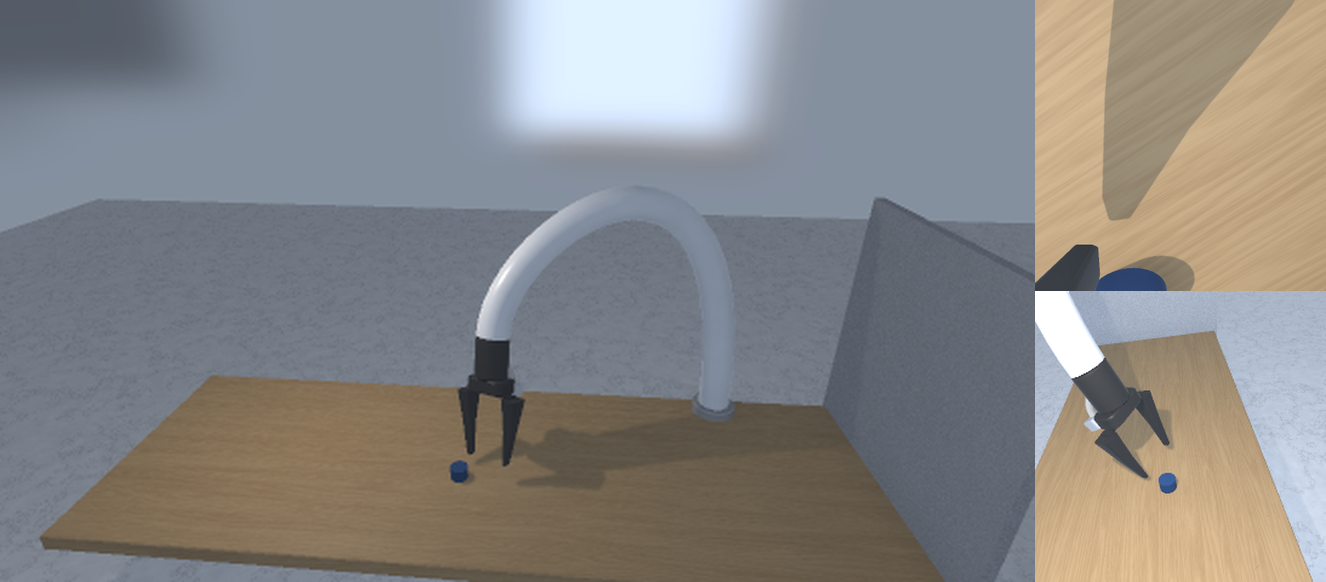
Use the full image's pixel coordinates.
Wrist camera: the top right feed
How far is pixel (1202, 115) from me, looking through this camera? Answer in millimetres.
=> 122 mm.
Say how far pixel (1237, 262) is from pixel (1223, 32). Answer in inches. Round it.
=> 4 in.
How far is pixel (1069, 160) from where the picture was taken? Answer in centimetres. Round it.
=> 12 cm.
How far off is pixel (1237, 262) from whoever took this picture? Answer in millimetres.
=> 162 mm.
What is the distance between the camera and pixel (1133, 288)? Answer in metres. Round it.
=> 0.14 m.
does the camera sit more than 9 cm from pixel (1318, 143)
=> Yes.
